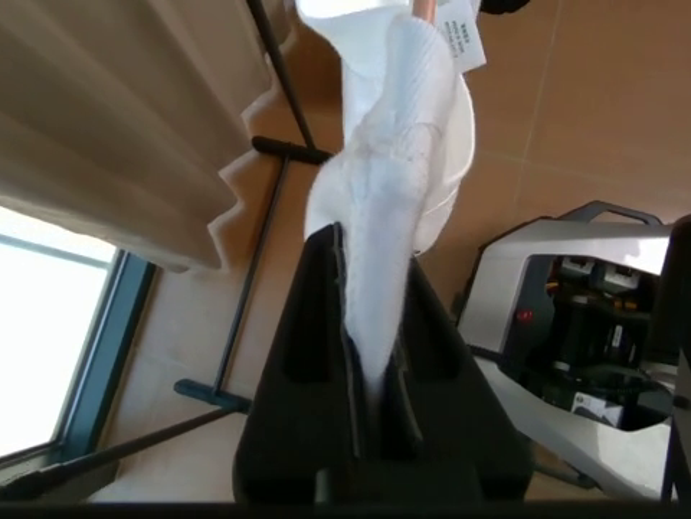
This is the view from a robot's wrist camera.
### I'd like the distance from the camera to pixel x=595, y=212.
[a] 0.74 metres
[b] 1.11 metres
b

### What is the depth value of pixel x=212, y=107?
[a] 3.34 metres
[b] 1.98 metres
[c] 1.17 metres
c

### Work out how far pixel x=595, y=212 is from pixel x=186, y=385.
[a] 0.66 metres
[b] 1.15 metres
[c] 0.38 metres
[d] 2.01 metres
b

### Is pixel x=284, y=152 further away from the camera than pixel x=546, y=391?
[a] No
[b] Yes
b

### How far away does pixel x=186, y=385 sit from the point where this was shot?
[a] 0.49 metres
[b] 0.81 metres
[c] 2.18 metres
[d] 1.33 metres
d

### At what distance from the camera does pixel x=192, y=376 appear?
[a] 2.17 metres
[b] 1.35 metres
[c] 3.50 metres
b

